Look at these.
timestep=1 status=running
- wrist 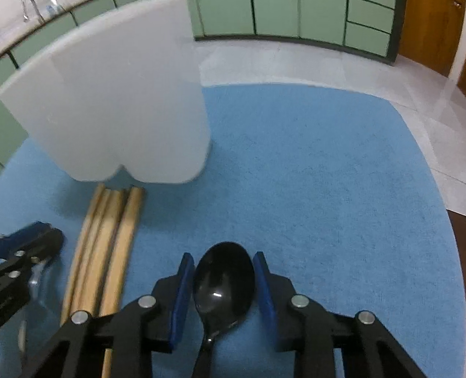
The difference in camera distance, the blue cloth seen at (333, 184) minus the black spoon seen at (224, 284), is 2in.
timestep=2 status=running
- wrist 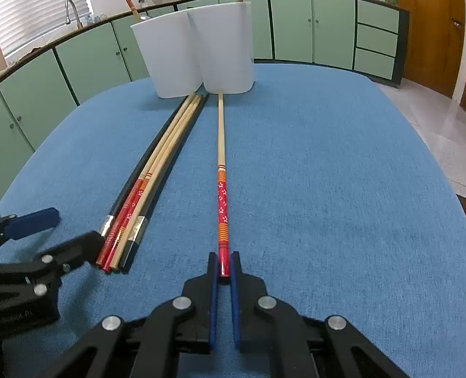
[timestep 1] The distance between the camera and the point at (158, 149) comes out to 5in.
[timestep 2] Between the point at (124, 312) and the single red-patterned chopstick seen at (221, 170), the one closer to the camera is the point at (124, 312).
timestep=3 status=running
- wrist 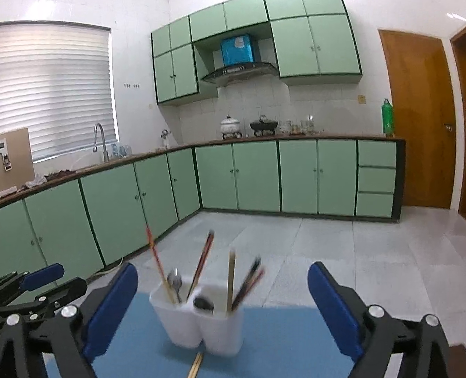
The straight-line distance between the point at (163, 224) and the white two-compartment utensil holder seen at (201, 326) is 70in.
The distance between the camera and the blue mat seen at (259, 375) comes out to 11in.
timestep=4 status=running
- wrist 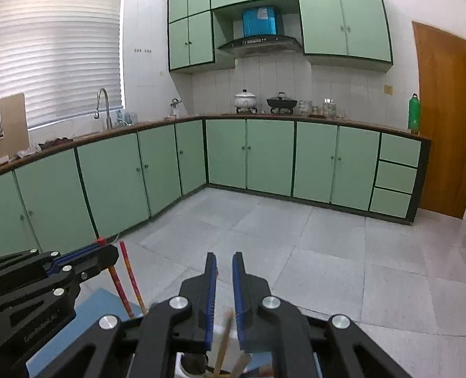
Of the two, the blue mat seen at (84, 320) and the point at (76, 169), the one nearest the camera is the blue mat seen at (84, 320).
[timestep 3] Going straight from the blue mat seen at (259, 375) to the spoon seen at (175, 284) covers 9in.
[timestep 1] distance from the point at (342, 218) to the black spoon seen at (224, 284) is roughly 4in
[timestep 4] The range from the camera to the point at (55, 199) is 41in.
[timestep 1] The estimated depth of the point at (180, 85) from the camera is 4in.
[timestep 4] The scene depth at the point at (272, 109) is 83in.
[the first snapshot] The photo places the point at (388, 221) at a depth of 5in.
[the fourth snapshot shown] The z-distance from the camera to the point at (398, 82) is 62in.
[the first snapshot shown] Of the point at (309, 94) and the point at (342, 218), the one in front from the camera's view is the point at (342, 218).
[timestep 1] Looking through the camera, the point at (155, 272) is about 5in away.
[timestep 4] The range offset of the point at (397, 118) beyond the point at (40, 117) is 19in.
